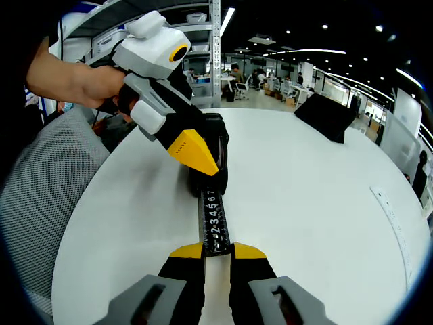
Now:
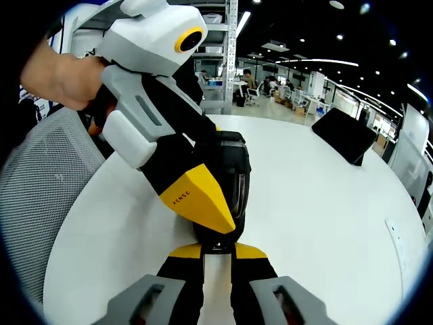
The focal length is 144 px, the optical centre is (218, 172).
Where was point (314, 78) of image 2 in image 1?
[302, 68]
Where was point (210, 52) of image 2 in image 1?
[197, 50]
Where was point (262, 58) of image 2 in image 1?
[249, 52]
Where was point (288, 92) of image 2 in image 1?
[277, 84]
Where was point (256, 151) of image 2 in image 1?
[240, 134]
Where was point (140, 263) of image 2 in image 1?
[147, 221]
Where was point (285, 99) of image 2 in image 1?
[274, 90]
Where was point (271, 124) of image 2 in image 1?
[256, 113]
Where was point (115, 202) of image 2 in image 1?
[123, 180]
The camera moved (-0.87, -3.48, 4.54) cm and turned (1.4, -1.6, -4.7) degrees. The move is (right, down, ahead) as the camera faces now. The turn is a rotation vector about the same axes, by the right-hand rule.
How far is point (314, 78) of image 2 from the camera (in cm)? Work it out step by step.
In image 1: (302, 68)
Lens distortion: too large to triangulate
Estimated depth ~ 365.0 cm
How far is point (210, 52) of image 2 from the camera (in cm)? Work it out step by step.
In image 1: (197, 50)
Lens distortion: too large to triangulate
Estimated depth ~ 152.6 cm
